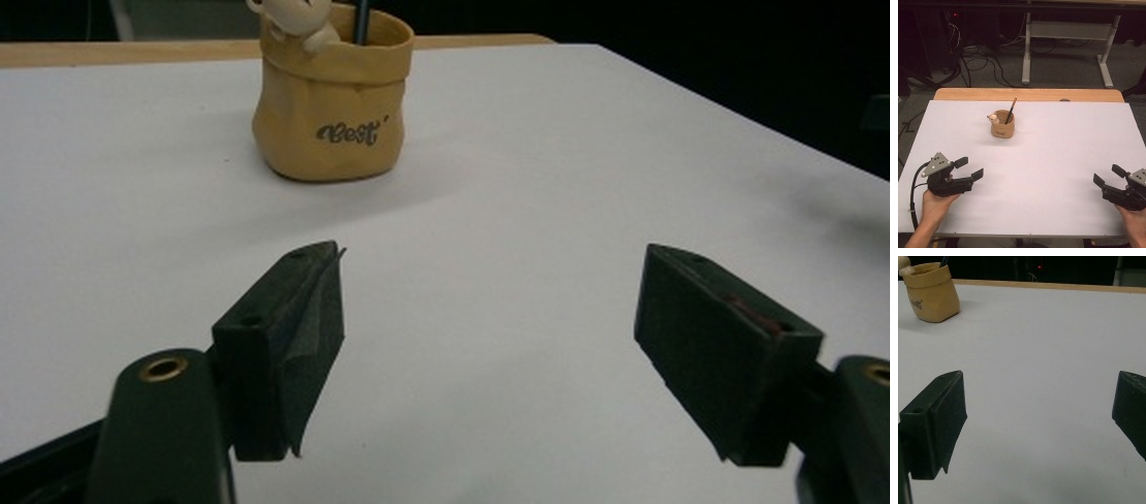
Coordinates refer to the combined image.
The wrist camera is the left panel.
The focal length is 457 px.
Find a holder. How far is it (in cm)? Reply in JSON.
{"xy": [331, 101], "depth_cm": 22.6}
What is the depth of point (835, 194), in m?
0.396
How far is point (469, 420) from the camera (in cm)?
16.5
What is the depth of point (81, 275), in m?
0.176
